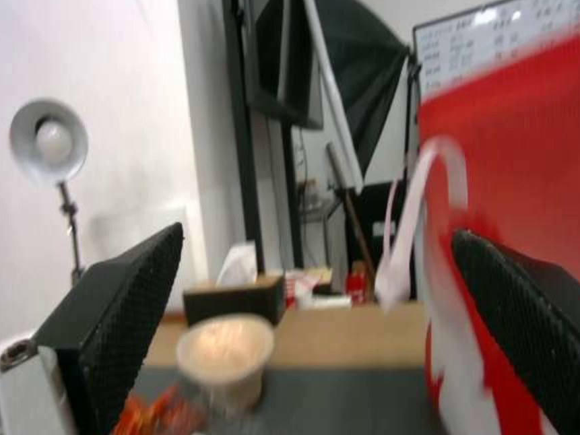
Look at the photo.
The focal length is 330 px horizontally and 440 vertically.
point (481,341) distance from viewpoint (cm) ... 25.3
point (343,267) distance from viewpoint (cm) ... 266.4
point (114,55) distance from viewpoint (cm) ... 89.1
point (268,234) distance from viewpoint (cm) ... 119.1
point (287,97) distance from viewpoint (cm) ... 102.1
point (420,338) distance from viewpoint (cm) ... 60.0
